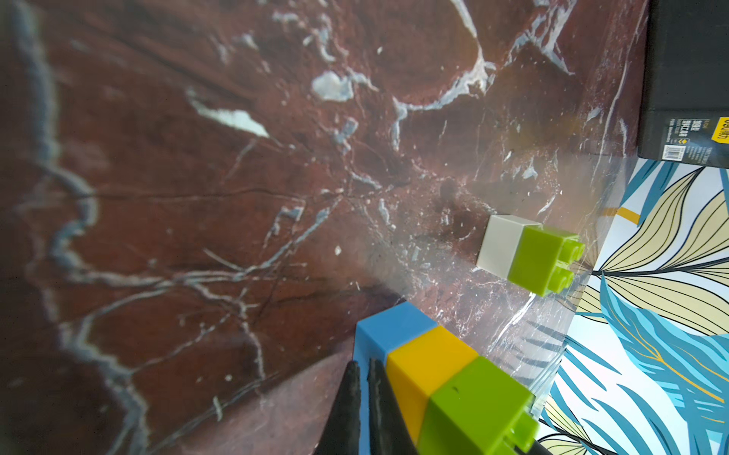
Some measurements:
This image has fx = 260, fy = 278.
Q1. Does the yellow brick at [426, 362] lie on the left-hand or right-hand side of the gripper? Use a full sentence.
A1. Relative to the end effector, the yellow brick at [426, 362] falls on the right.

